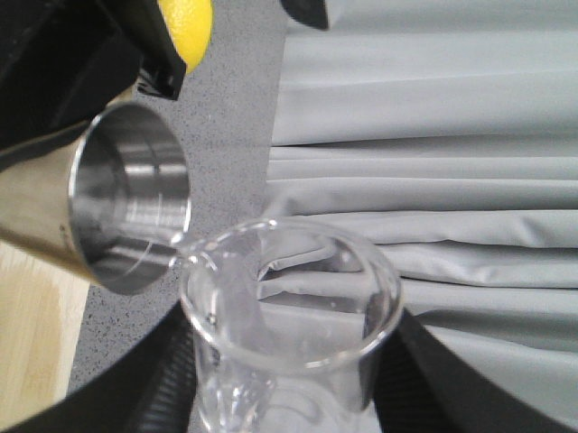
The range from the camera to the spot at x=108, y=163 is twelve centimetres.
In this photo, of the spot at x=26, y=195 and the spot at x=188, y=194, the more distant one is the spot at x=188, y=194.
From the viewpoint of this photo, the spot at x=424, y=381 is eight centimetres away.
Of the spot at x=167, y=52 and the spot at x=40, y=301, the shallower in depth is the spot at x=167, y=52.
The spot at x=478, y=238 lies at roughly fifty-five centimetres from the camera.
